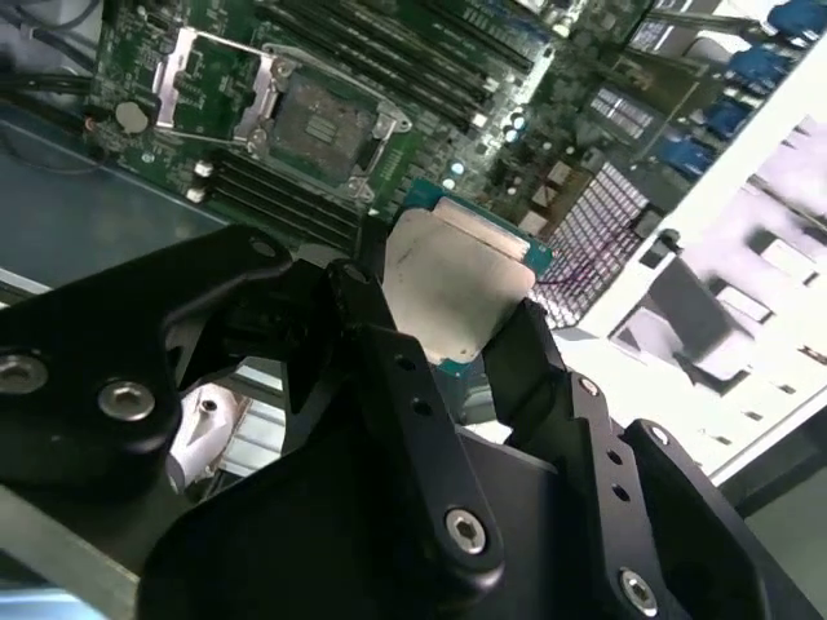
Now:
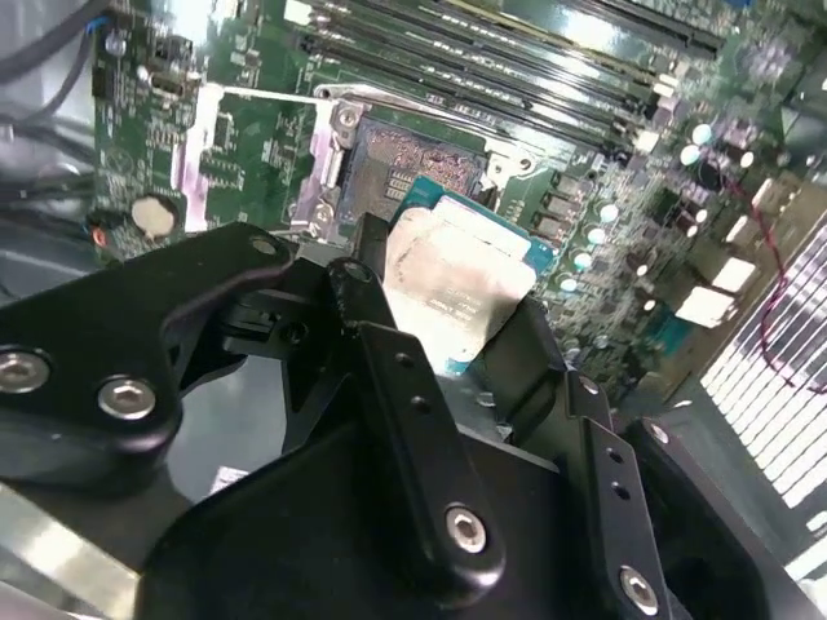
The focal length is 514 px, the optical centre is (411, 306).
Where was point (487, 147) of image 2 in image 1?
[378, 108]
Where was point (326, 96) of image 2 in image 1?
[270, 51]
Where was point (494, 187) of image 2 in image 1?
[381, 138]
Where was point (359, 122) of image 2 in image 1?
[291, 74]
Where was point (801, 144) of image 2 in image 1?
[583, 142]
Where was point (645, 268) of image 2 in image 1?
hidden
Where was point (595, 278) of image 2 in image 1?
hidden
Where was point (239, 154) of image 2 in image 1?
[203, 82]
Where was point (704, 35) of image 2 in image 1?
[520, 58]
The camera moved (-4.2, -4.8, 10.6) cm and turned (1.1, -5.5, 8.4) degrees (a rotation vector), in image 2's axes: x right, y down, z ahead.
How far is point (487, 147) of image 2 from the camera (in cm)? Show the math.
Same point in image 1: (378, 108)
Lens distortion: small
With the camera's turn undone = (378, 108) rotated by (-1.1, 5.5, -8.4) degrees = (400, 123)
Shift in x = 400 - 487 = -87 px
Pixels from centre = 400 - 411 = -11 px
Depth = (focal length * move right - pixels from centre * move ahead) / shift = (514 * (-4.2) - (-11) * 10.6) / (-87) = (-2158.8 - (-116.6)) / (-87) = -2042.2 / (-87) = 23.5 cm
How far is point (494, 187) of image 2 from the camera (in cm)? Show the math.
Same point in image 1: (381, 138)
Lens distortion: small
With the camera's turn undone = (381, 138) rotated by (-1.1, 5.5, -8.4) degrees = (407, 152)
Shift in x = 407 - 494 = -87 px
Pixels from centre = 407 - 411 = -4 px
Depth = (focal length * move right - pixels from centre * move ahead) / shift = (514 * (-4.2) - (-4) * 10.6) / (-87) = (-2158.8 - (-42.4)) / (-87) = -2116.4 / (-87) = 24.3 cm
